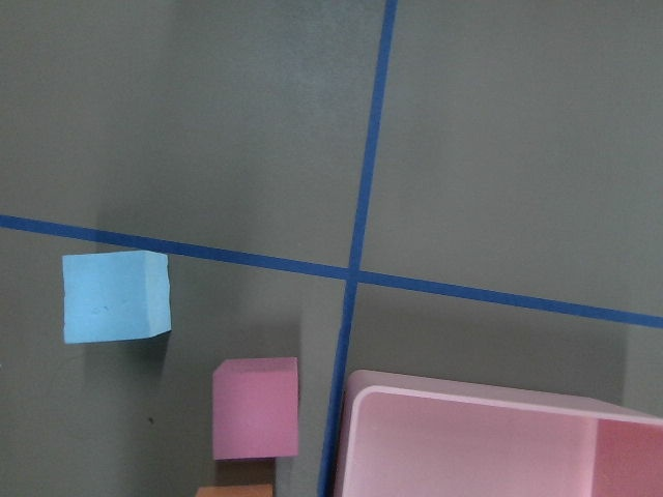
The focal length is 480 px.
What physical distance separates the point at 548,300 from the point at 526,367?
6.2 cm

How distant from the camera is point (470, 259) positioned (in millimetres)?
424

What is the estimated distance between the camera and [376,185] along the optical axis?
41.9 centimetres

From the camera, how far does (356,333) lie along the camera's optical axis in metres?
0.411

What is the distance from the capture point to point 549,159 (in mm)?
434

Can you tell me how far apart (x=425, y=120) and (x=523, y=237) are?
0.450 ft

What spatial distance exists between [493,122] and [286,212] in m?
0.204

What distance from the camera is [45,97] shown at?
39.8cm

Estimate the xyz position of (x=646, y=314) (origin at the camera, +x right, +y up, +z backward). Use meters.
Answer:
(0.288, -0.062, -0.435)

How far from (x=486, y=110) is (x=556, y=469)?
0.325 m

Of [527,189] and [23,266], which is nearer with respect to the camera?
[23,266]

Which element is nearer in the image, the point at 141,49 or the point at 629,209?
the point at 141,49

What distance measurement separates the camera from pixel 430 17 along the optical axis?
431mm

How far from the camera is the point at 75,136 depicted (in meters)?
0.399

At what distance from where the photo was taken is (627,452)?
0.385 m

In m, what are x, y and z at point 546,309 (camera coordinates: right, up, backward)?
(0.192, -0.056, -0.427)

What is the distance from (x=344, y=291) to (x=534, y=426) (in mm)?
205

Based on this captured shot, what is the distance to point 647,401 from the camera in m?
0.431

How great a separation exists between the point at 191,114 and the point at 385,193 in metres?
0.180

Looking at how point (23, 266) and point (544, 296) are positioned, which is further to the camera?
point (544, 296)

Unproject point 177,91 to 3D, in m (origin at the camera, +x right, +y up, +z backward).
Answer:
(-0.132, 0.133, -0.408)
